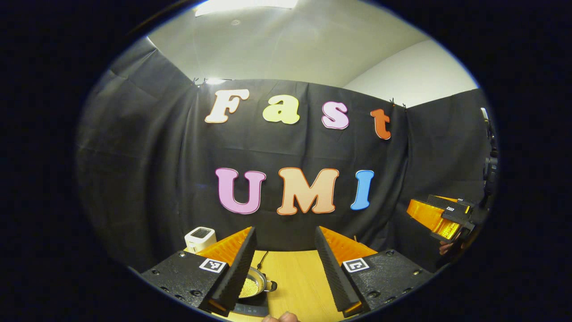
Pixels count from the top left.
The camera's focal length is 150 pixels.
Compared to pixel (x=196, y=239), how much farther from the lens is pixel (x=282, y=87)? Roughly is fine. 281 millimeters
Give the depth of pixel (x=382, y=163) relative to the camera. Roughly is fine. 794 millimeters
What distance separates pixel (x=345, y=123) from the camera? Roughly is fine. 791 millimeters
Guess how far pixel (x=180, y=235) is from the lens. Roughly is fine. 669 millimeters
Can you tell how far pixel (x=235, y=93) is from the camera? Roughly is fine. 795 millimeters
